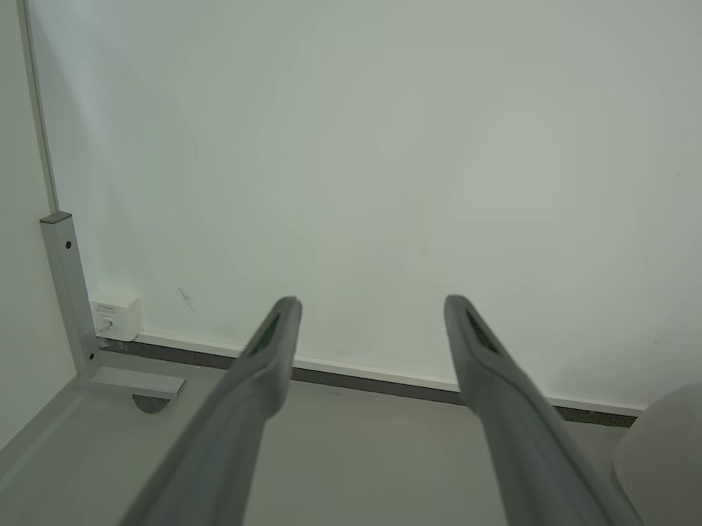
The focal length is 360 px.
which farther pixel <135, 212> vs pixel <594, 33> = Pixel <135, 212>
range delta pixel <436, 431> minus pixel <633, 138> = 0.178 m
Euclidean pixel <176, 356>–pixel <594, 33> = 0.985 m
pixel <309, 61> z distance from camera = 0.567 m
